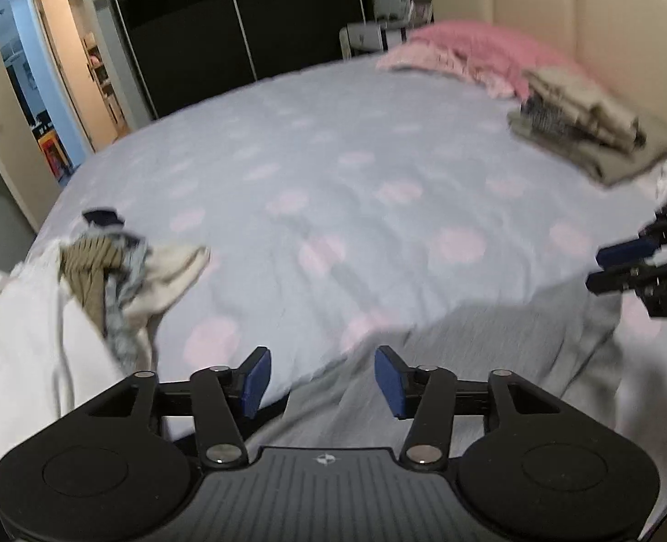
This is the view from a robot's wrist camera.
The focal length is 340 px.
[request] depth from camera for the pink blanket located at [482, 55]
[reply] Approximately 34.4 in
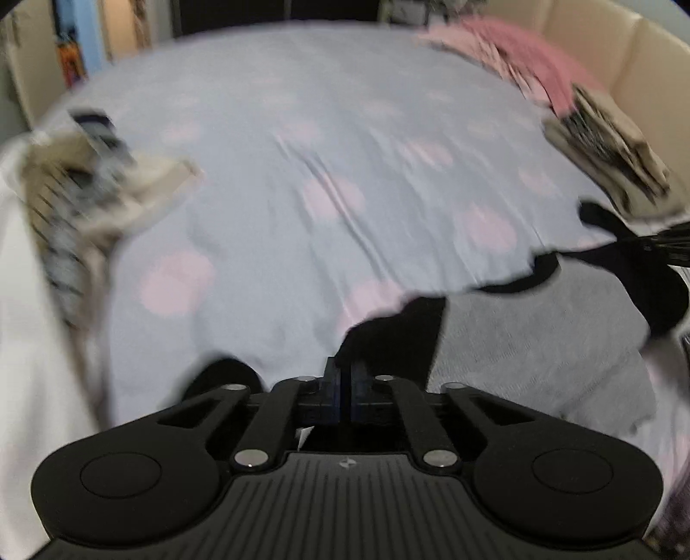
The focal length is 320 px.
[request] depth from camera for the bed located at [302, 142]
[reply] Approximately 15.5 in
